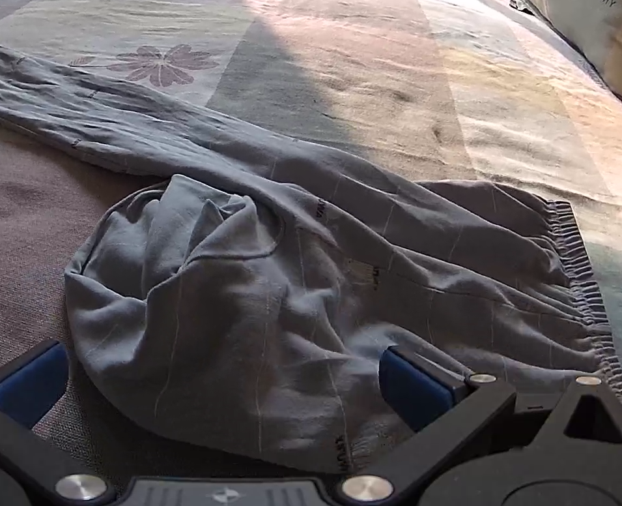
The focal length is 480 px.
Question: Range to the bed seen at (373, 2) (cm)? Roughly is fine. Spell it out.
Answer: sixty-nine centimetres

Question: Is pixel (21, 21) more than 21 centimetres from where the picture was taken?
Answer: yes

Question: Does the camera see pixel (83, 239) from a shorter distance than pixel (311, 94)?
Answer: yes

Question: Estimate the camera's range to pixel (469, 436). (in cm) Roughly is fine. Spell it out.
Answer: seven centimetres

